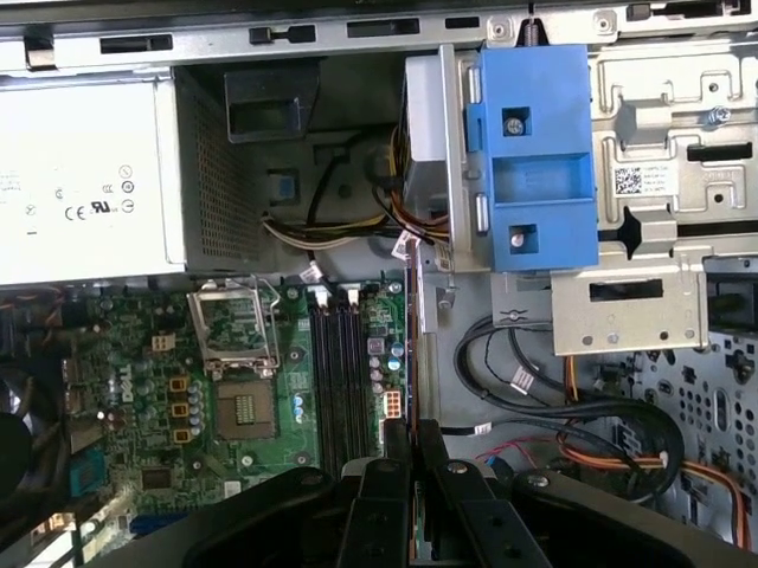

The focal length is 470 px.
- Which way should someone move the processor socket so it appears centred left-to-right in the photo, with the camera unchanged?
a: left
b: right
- b
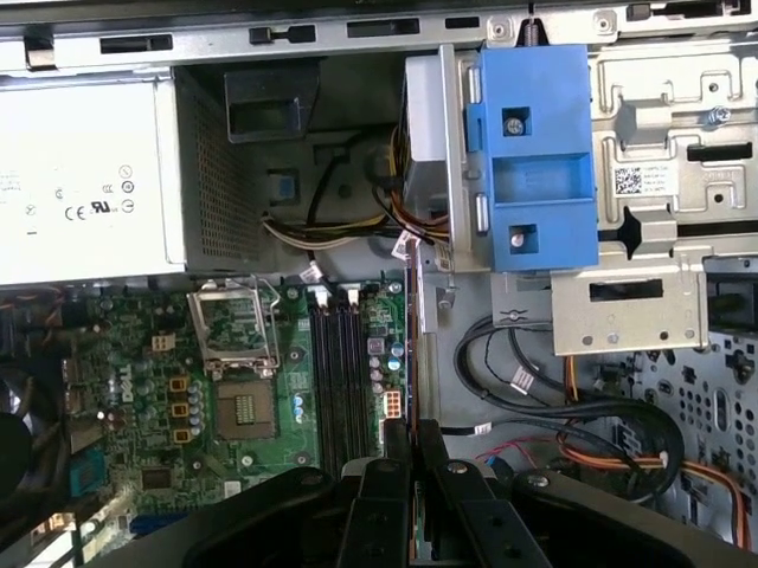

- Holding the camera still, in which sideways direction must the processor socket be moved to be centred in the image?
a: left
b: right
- b
